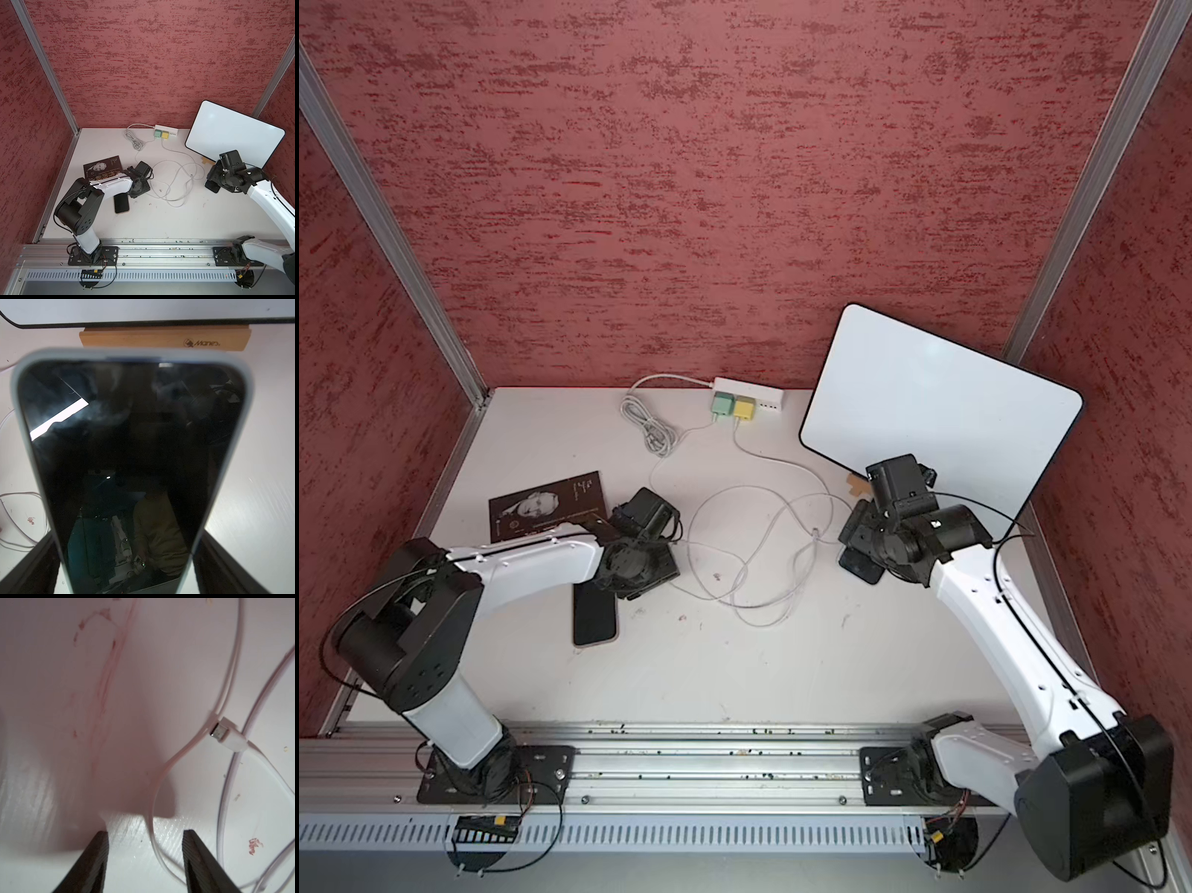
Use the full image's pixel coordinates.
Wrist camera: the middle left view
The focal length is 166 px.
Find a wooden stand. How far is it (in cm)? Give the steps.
Location: (164, 337)
Opposite edges: (80, 341), (250, 337)
Apparent size = √((250 − 80)² + (341 − 337)²) = 170 px
Actual size ≈ 19.1 cm
Depth = focal length × actual size ÷ apparent size = 166 × 19.1 ÷ 170 = 18.7 cm
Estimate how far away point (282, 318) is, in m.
0.16
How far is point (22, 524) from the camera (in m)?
0.32
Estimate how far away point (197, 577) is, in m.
0.09
